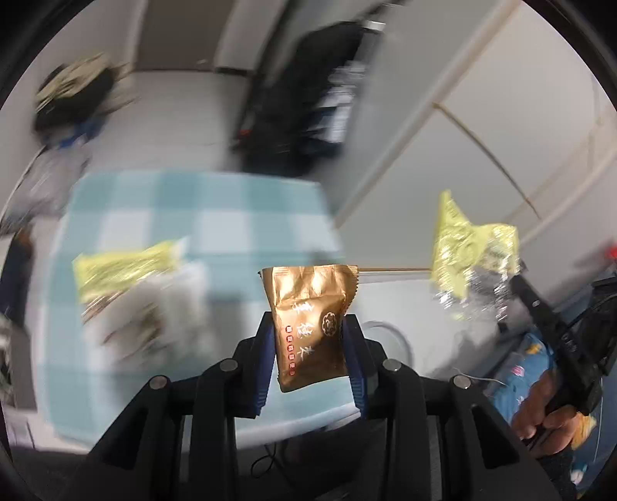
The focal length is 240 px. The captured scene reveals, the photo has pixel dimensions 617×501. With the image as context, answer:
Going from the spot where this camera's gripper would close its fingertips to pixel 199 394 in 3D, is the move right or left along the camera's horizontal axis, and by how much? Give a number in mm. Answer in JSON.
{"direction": "left", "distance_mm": 33}

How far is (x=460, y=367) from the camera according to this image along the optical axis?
95.2cm

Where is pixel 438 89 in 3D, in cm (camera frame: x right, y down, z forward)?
(20.2, -26.8, 25.5)

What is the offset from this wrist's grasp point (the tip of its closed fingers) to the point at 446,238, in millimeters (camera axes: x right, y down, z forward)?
(123, -56, 56)

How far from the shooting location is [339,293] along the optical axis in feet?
0.385

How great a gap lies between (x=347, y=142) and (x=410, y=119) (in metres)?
0.159

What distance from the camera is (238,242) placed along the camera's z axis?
31.6 centimetres

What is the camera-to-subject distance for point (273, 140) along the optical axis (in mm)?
470

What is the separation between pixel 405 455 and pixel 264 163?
1.872 feet

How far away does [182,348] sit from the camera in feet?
0.720

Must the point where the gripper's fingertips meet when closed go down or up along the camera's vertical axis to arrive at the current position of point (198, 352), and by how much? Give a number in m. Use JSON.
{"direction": "down", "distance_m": 0.064}

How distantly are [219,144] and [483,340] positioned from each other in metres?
1.930

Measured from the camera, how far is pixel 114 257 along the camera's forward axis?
8.16 inches

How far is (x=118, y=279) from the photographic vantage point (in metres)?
0.200

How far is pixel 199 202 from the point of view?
12.57 inches

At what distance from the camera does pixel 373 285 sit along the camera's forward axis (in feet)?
3.247

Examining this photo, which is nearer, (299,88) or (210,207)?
(210,207)

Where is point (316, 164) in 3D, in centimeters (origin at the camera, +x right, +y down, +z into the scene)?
(1.8, -24.0, 55.2)

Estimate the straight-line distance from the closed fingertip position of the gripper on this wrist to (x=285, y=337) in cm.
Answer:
2.7

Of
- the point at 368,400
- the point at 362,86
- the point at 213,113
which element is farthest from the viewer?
the point at 213,113

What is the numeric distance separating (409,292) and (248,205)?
94.9cm

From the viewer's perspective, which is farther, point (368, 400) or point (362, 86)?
point (362, 86)

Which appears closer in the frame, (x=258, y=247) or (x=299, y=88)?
(x=258, y=247)

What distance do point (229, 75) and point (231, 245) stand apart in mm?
2312

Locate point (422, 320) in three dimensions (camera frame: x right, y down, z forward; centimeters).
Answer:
(53.5, 27.9, 100.9)

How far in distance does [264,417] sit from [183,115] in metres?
1.520

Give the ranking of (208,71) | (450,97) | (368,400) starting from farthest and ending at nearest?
(208,71), (450,97), (368,400)
